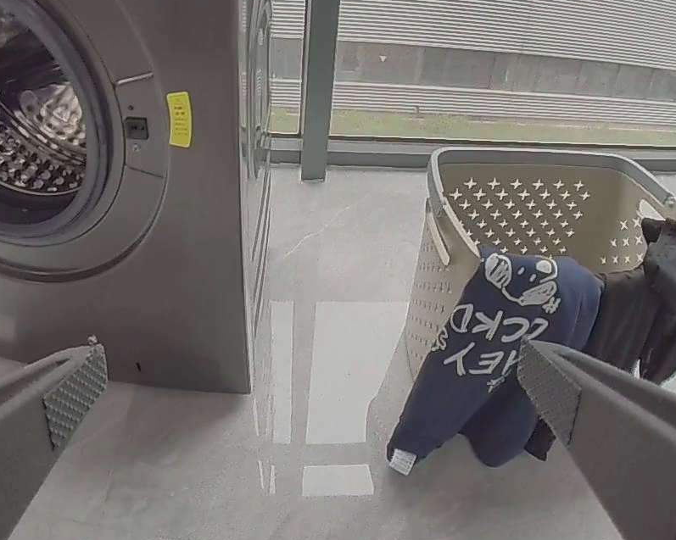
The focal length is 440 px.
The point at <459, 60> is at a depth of 1113 millimetres.
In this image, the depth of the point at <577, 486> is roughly 633 millimetres.
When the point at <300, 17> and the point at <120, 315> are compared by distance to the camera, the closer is the point at <120, 315>.
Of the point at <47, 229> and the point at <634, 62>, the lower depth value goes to the point at <47, 229>.
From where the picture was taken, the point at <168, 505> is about 574 millimetres away.
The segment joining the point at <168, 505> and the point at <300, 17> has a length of 999 millimetres.
